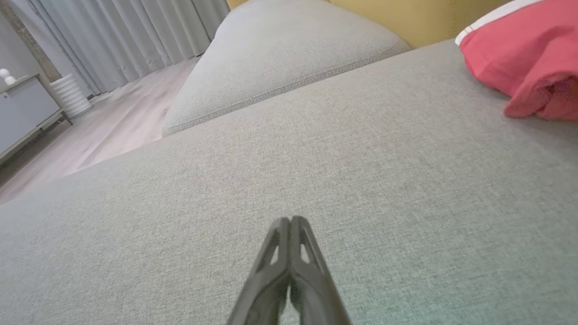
### Estimate depth: the spot at pixel (x=100, y=144). Round it.
Roughly 1.9 m.

### distance from camera to the spot at pixel (x=138, y=96)? Round it.
I'd say 2.8 m.

### How far off is the spot at pixel (x=42, y=133) from whoever took this picture? Round it.
The camera is 2.8 m from the spot at pixel (x=42, y=133).

### When you look at this photo, can you tell me which of the two, the garment @ (x=573, y=64) or the spot at pixel (x=146, y=0), is positioned farther away from the camera that took it?
The spot at pixel (x=146, y=0) is further.

### How far does the camera sit from the spot at pixel (x=177, y=61)? Round it.
About 3.6 m.

### Compute the depth of the spot at pixel (x=40, y=76) in camera coordinates. Round it.
Somewhere near 2.6 m.

### Find the distance between the spot at pixel (x=40, y=76) and the garment @ (x=573, y=64). Round it.
That's roughly 3.4 m.

